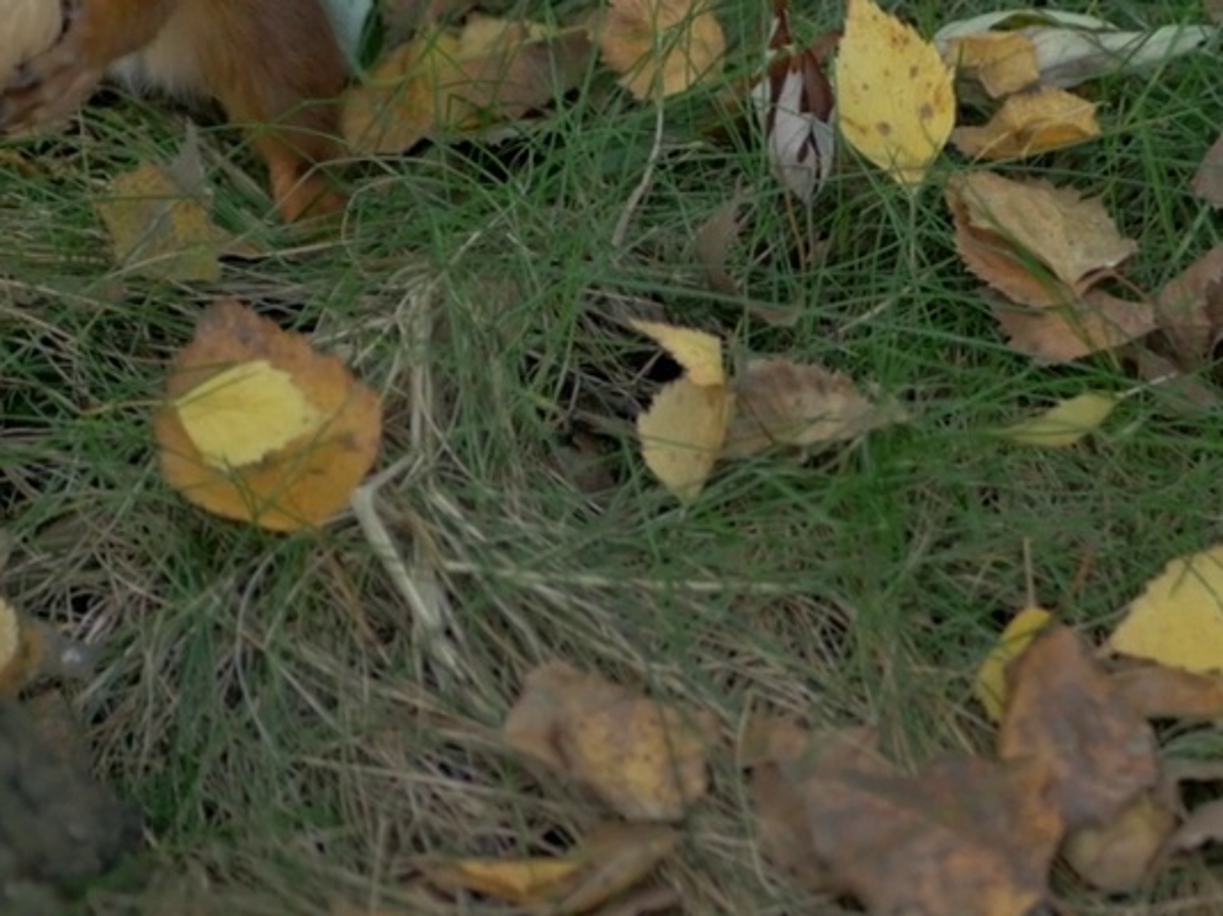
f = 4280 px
[request] what's the gap in depth from the brown leaf at x=935, y=846 to the surface at x=1011, y=104
I need it in millimeters. No need to be exact.
[reply] About 146 mm
[request] Estimate the distance from the camera to the surface at x=653, y=539. I need it in millimeters. No need to be exact.
[reply] About 762 mm
[request] depth of the surface at x=578, y=582
I need it in millimeters. No need to be exact.
[reply] About 751 mm
[request] Between the brown leaf at x=935, y=846 and the surface at x=1011, y=104, what's the distance, in millimeters? No need to be exact.
[reply] About 196 mm
[request] I need to know: is the surface at x=539, y=502 over 400 mm from the camera?
[reply] Yes
